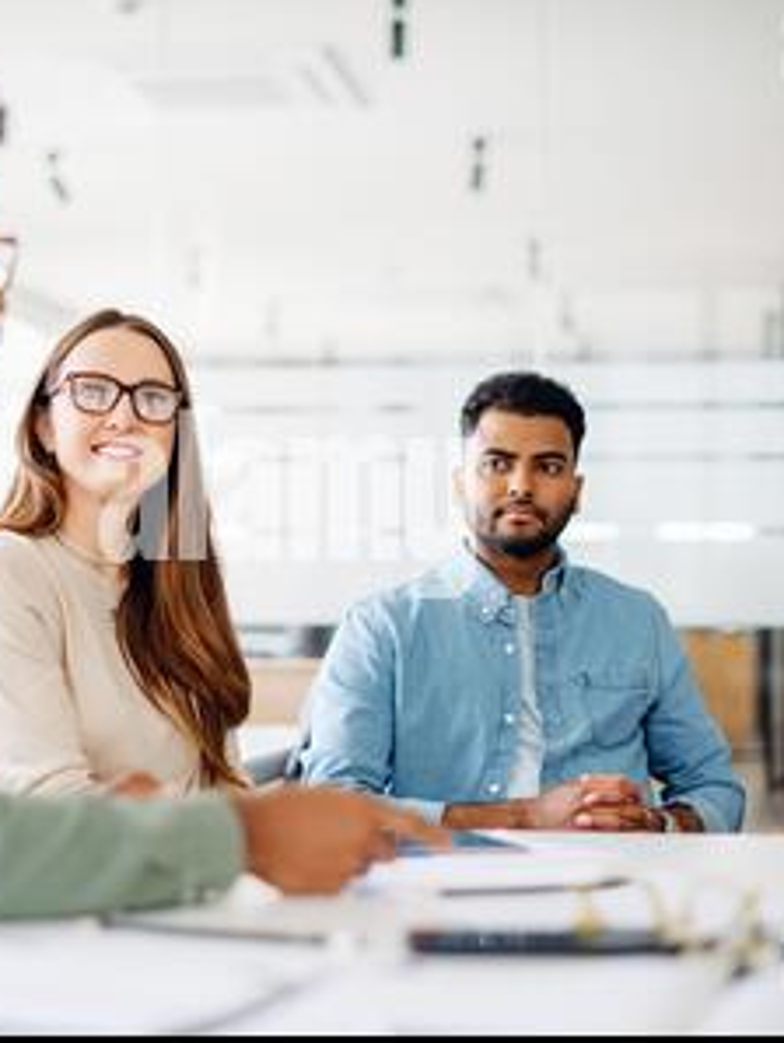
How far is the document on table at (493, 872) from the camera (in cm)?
122.6
